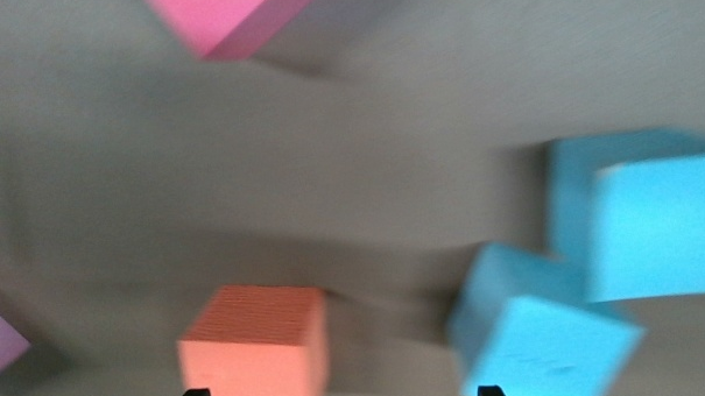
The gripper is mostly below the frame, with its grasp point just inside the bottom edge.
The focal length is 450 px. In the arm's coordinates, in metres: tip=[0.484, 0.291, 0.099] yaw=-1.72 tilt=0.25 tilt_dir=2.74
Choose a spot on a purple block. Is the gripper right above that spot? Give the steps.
Purple block: pixel (14, 344)
Going straight down, the gripper lands at: (366, 270)
Error right in the picture ≈ -0.223 m
Error up in the picture ≈ -0.052 m
Picture right, in the arm's axes = (cos(yaw), sin(yaw)) = (cos(-1.72), sin(-1.72)) = (-0.149, -0.989)
Picture up, in the arm's axes = (-sin(yaw), cos(yaw)) = (0.989, -0.149)
Move = error right × picture right + error up × picture up = -0.223 × (-0.149, -0.989) + (-0.052) × (0.989, -0.149) = (-0.018, 0.228) m
Target = tip + move = (0.484, 0.291) + (-0.018, 0.228) = (0.466, 0.519) m
Distance to move = √((-0.018)² + 0.228²) = 0.229 m
Lined up (within 0.02 m)? 0.229 ≥ 0.02, so no
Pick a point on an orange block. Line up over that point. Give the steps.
Orange block: pixel (254, 348)
Going straight down, the gripper lands at: (366, 270)
Error right in the picture ≈ -0.049 m
Error up in the picture ≈ -0.012 m
Picture right, in the arm's axes = (cos(yaw), sin(yaw)) = (cos(-1.72), sin(-1.72)) = (-0.149, -0.989)
Picture up, in the arm's axes = (-sin(yaw), cos(yaw)) = (0.989, -0.149)
Move = error right × picture right + error up × picture up = -0.049 × (-0.149, -0.989) + (-0.012) × (0.989, -0.149) = (-0.005, 0.050) m
Target = tip + move = (0.484, 0.291) + (-0.005, 0.050) = (0.479, 0.341) m
Distance to move = √((-0.005)² + 0.050²) = 0.050 m
Already lined up (within 0.02 m)? 0.050 ≥ 0.02, so no
